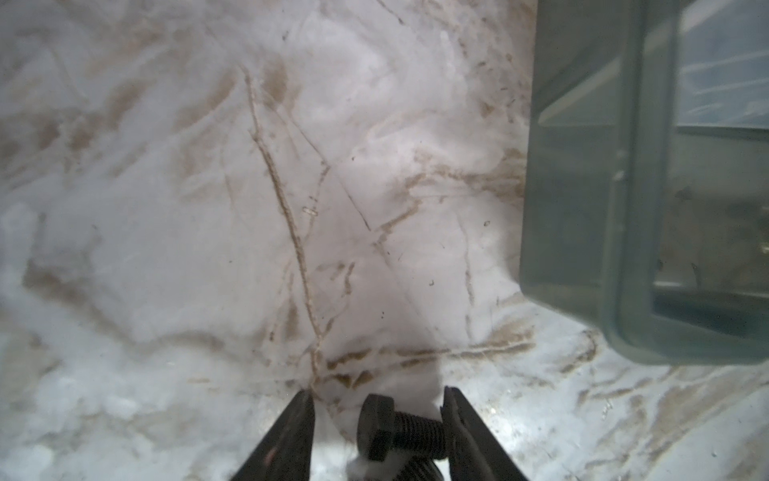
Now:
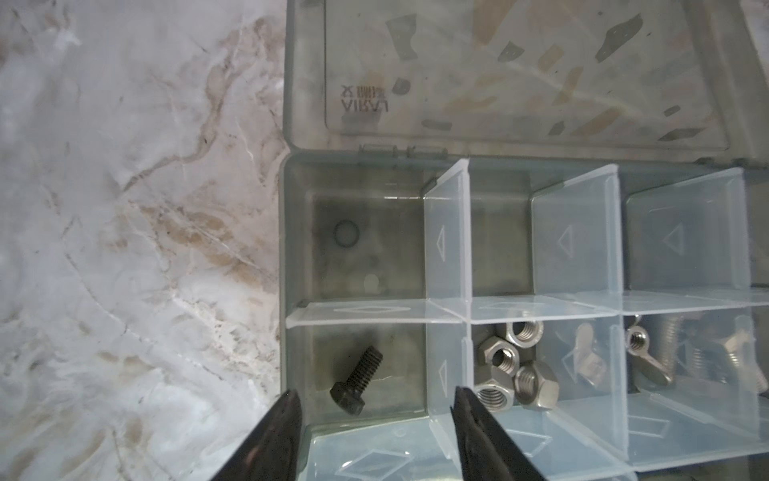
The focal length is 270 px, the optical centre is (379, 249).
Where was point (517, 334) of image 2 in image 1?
out of view
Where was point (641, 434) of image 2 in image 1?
out of view
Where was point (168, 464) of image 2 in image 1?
[318, 141]
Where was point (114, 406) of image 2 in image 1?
[245, 38]
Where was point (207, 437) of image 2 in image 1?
[376, 110]
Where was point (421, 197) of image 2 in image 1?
out of view
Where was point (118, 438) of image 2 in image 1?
[249, 88]
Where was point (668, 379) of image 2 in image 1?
out of view
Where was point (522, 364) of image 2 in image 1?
out of view
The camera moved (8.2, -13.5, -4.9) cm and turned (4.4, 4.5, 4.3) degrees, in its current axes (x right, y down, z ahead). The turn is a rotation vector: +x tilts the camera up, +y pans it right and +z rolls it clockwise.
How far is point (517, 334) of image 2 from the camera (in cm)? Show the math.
Match in image 1: out of view, so can't triangulate
Depth by eye ~ 16.1 cm
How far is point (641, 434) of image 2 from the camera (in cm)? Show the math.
Match in image 1: out of view, so can't triangulate
Depth by eye ~ 13.6 cm
